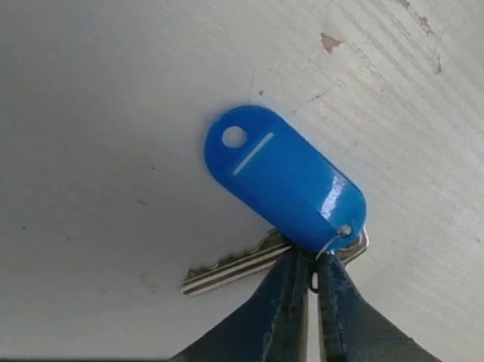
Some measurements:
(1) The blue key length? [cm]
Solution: 4.9 cm.
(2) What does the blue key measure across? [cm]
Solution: 2.2 cm.
